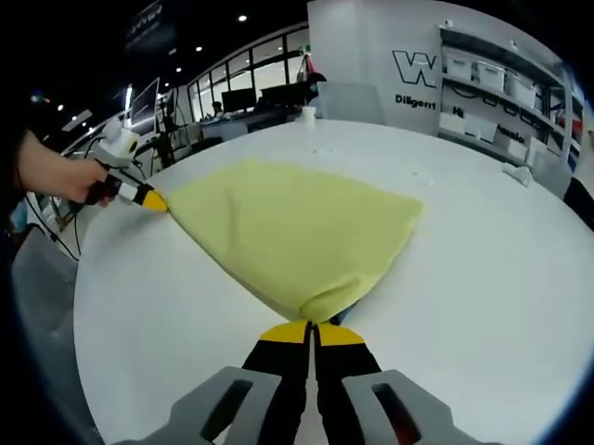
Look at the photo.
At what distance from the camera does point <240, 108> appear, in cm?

roughly 240.9 centimeters

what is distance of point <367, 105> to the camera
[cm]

roughly 104.2 centimeters

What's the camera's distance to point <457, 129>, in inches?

roughly 48.2 inches

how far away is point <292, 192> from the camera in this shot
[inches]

roughly 10.5 inches

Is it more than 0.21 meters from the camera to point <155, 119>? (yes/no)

yes

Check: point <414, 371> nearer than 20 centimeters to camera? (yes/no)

yes

